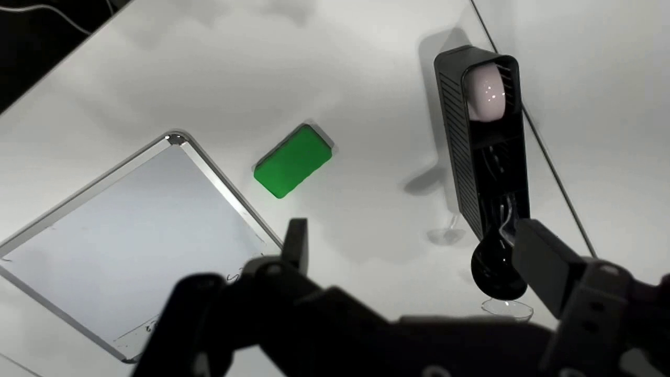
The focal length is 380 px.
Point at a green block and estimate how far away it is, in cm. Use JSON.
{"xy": [293, 161], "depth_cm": 52.7}
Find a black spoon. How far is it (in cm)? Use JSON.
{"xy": [497, 268], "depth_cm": 40.8}
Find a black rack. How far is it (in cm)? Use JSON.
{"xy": [456, 144], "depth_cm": 50.2}
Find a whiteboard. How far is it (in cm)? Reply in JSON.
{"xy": [142, 224], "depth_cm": 56.0}
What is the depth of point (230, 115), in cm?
50.8
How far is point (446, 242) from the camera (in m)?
0.64
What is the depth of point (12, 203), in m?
0.53
